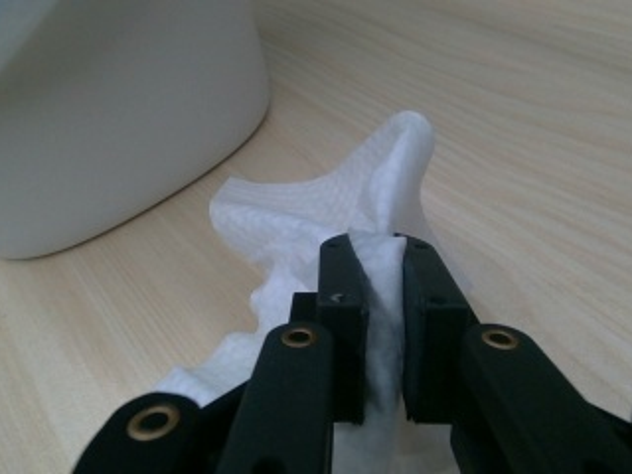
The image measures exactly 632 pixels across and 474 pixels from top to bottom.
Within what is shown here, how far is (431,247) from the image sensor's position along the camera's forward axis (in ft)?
0.317

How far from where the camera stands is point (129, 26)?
6.01 inches

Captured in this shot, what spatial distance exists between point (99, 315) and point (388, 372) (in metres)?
0.147

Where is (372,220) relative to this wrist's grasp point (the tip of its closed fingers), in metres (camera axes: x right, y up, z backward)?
(0.003, 0.011, -0.008)

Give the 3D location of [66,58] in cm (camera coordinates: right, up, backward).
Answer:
(-8.3, 6.0, -14.6)

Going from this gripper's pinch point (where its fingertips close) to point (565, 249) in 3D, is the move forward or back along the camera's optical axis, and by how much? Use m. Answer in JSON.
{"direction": "forward", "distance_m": 0.050}

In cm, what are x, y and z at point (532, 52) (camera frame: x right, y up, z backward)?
(11.9, 10.2, -23.1)

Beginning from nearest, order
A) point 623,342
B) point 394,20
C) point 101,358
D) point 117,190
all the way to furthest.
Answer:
point 623,342
point 101,358
point 117,190
point 394,20

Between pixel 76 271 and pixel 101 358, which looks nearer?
pixel 101 358

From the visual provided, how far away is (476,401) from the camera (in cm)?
6.4

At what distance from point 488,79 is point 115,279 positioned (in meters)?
0.210

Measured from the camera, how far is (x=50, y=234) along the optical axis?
194 mm

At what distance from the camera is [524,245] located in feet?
0.544

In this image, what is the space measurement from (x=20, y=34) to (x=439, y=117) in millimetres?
172

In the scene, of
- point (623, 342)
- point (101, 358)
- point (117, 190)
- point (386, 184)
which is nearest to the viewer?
point (386, 184)

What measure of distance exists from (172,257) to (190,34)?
0.094 meters

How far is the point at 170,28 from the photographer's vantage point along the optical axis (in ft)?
0.537

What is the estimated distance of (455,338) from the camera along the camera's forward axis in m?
0.073

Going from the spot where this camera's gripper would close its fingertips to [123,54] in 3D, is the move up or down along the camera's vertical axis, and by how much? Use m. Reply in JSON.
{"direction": "up", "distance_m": 0.073}

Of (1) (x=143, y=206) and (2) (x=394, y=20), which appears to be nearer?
(1) (x=143, y=206)

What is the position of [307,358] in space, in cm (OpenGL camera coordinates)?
(-0.1, -1.8, -6.5)

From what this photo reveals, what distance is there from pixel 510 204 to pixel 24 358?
0.693 feet

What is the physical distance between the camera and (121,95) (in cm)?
16.7

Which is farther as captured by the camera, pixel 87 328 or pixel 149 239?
pixel 149 239

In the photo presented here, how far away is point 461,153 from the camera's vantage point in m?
0.199

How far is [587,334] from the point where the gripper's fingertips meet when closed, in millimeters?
90

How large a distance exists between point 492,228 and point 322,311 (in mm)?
123
